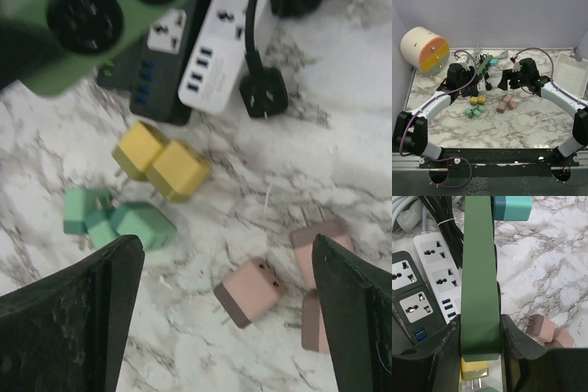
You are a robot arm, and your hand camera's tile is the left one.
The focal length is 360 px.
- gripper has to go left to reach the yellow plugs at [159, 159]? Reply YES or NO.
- YES
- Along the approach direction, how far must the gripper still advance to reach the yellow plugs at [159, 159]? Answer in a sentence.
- The axial distance from the jaws to the yellow plugs at [159, 159] is 14.8 centimeters.
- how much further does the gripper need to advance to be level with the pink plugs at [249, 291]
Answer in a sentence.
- Depth-wise, along the approach, the pink plugs at [249, 291] lies in front of the fingers by 4.3 centimeters.
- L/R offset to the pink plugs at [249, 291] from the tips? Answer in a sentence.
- For the fingers to line up with the pink plugs at [249, 291], the hand should shift 1.4 centimeters to the right.
